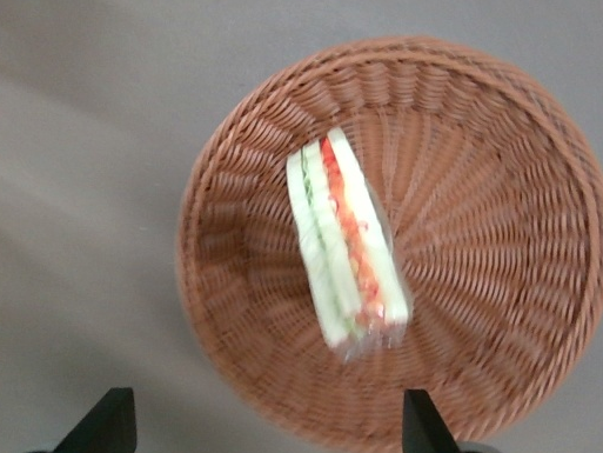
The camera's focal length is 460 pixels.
Check whether the end effector's approach axis comes within 3cm of the sandwich at [344, 244].
A) No
B) Yes
A)
How far past the fingertips, in the pointing direction, is the sandwich at [344, 244]?
A) 11.1cm
B) 19.1cm
A)
In image terms, is the basket at [491, 350] left of the end effector?
A) No
B) Yes
A)
Report the distance the basket at [491, 350] lies ahead of the fingertips along the gripper's heading.
A) 34.9cm
B) 17.5cm
B)
